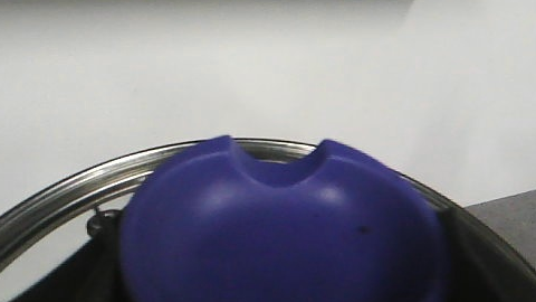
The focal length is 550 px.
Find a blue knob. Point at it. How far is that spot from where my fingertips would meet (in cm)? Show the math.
Where the fingertips would meet: at (289, 244), depth ≈ 11.6 cm
Blue knob: at (302, 269), depth ≈ 10.8 cm
Ahead = object depth - fingertip depth = 10.8 - 11.6 = -0.8 cm
Right of the fingertips ≈ 0.3 cm
Down from the fingertips ≈ 0.2 cm
Distance = sqrt(ahead^2 + right^2 + down^2) = sqrt((-0.8)^2 + 0.3^2 + 0.2^2) = 0.9 cm
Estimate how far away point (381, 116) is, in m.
0.541
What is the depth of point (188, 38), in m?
0.423
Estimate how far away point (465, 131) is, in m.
0.604
